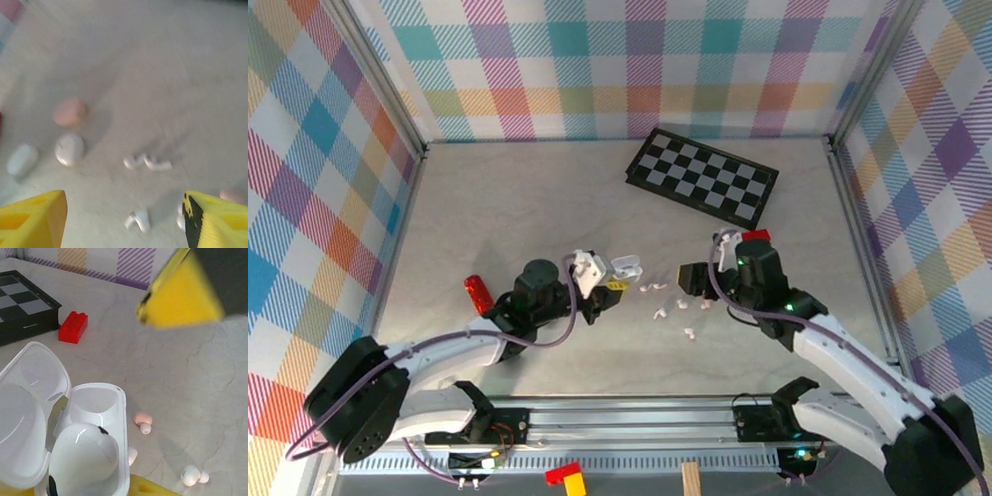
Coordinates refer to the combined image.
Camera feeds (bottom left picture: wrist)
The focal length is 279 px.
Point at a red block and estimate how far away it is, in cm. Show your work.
Position in the image: (73, 326)
Endpoints: (63, 322), (83, 332)
Size in the image = sqrt((83 - 63)^2 + (332 - 322)^2) = 22 px
Actual size: about 3.5 cm
Distance = focal length * actual size / size in the image = 279 * 3.5 / 22 = 44.4 cm
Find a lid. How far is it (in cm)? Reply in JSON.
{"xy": [8, 431], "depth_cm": 6.2}
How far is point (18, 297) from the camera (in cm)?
46.6
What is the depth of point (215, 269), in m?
0.128
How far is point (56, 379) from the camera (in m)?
0.093
